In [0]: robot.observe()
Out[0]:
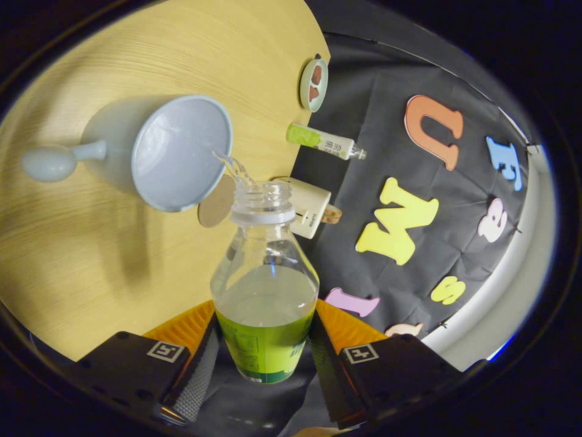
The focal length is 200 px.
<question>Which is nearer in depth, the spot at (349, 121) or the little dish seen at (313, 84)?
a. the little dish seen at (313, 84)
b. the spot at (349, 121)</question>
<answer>a</answer>
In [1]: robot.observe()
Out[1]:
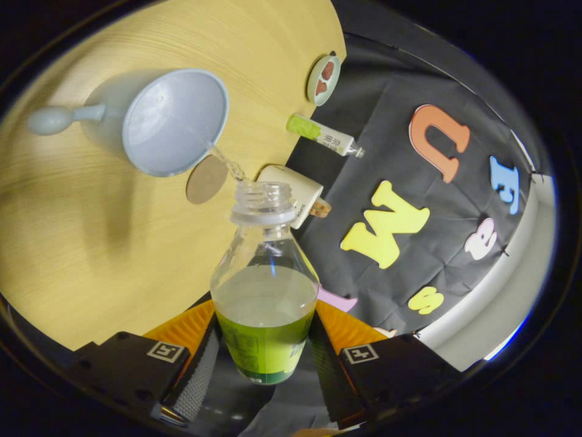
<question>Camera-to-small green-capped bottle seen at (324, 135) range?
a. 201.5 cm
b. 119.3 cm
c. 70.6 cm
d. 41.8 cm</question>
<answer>d</answer>
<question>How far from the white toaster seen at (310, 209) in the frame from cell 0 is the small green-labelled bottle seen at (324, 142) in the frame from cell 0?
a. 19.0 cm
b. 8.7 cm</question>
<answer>a</answer>
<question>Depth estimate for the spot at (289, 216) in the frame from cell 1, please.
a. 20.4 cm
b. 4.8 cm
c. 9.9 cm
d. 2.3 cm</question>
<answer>c</answer>
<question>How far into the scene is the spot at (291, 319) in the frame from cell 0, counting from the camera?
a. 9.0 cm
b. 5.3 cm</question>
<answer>a</answer>
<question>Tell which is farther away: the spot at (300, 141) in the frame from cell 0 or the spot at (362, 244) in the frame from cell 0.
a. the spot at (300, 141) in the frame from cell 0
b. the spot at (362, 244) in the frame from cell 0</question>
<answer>b</answer>
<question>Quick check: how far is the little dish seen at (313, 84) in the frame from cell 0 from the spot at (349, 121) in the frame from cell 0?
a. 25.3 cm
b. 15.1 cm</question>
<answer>a</answer>
